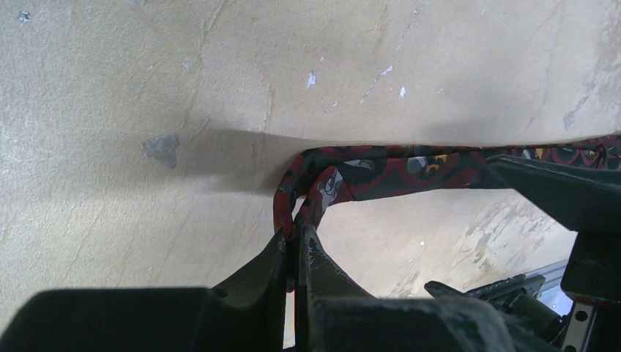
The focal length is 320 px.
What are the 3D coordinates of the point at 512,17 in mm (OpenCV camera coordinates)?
(147, -120, 232)

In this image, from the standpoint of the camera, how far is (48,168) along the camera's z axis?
0.429 ft

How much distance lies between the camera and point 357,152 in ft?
0.69

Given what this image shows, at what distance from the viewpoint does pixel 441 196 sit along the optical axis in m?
0.29

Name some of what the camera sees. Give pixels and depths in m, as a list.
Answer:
- fabric (367, 170): 0.214 m

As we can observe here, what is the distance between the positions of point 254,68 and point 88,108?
0.240 feet

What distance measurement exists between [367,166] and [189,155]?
11.4cm

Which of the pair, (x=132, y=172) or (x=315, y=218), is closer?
(x=132, y=172)

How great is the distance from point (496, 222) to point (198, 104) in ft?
1.21

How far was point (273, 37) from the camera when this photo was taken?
0.501 feet

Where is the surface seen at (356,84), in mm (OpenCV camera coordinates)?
(25, -57, 189)

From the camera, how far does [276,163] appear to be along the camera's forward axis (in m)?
0.18

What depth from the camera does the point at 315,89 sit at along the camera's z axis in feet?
0.58

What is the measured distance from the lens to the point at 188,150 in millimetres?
157

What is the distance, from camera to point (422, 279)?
346 millimetres

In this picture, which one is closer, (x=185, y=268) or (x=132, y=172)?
(x=132, y=172)

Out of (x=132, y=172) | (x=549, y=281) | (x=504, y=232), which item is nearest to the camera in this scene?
(x=132, y=172)

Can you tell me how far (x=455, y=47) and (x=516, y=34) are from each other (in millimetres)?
69
